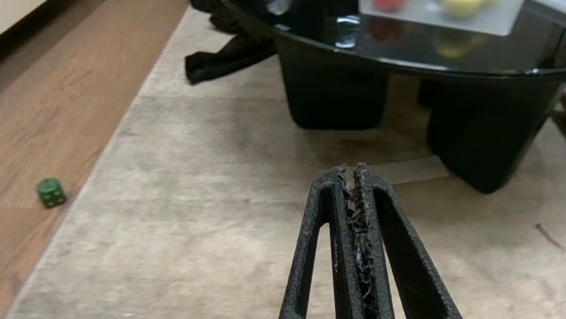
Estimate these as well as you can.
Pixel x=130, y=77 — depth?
1499 millimeters
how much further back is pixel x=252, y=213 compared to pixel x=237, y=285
147 millimeters
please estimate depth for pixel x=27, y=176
1138 millimeters
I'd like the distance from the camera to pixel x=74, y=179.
1124 millimeters
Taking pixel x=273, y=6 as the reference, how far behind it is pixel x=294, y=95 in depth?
367 millimeters
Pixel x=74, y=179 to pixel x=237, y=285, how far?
507 millimeters
